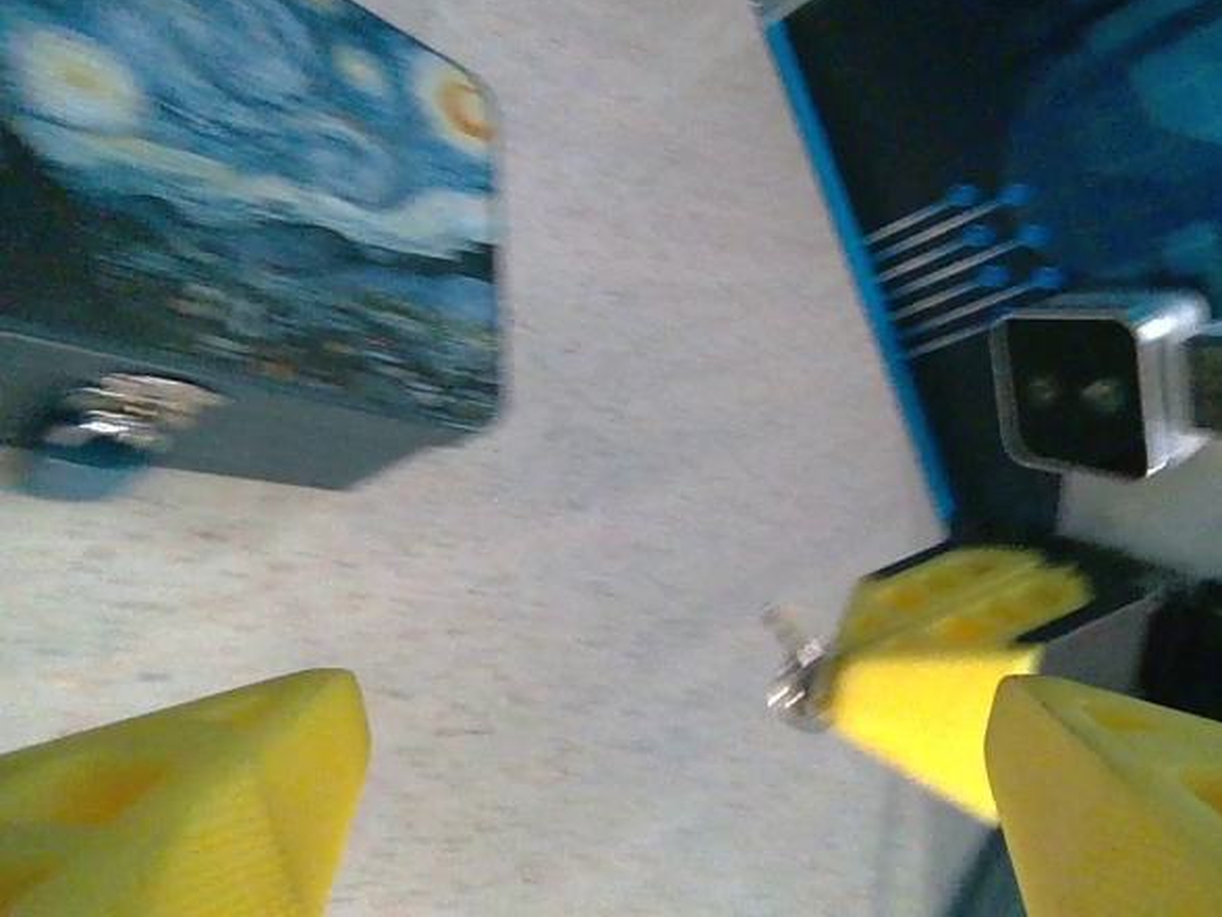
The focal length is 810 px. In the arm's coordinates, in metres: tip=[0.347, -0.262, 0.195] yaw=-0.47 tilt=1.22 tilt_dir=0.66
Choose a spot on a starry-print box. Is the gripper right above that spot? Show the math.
Starry-print box: at (252, 175)
Going straight down, the gripper lands at: (113, 803)
Gap right in the picture ≈ -0.038 m (as if seen from straight overhead; perspective puts the point's pixel right of the landing spot)
Gap up in the picture ≈ 0.131 m
Picture right, in the arm's axes = (cos(yaw), sin(yaw)) = (cos(-0.47), sin(-0.47)) = (0.892, -0.453)
Picture up, in the arm's axes = (-sin(yaw), cos(yaw)) = (0.453, 0.892)
Move = gap right × picture right + gap up × picture up = -0.038 × (0.892, -0.453) + 0.131 × (0.453, 0.892) = (0.025, 0.134) m
Goal = tip + move = (0.347, -0.262) + (0.025, 0.134) = (0.372, -0.128) m
Length of the move = √(0.025² + 0.134²) = 0.136 m
Lined up (within 0.02 m)? 0.136 ≥ 0.02, so no
